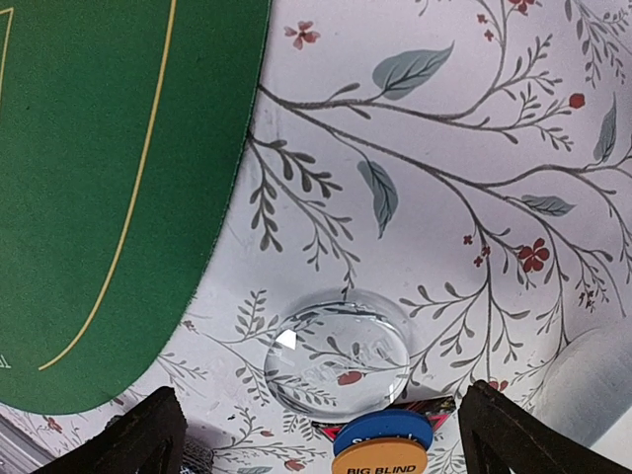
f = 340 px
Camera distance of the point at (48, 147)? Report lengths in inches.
4.2 inches

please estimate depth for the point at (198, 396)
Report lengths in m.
0.145 metres

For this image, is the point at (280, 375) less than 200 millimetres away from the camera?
Yes

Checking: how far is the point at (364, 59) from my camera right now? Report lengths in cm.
10.2 centimetres

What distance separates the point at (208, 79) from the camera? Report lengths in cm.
10.2 centimetres

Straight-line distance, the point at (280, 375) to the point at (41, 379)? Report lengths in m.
0.158 metres

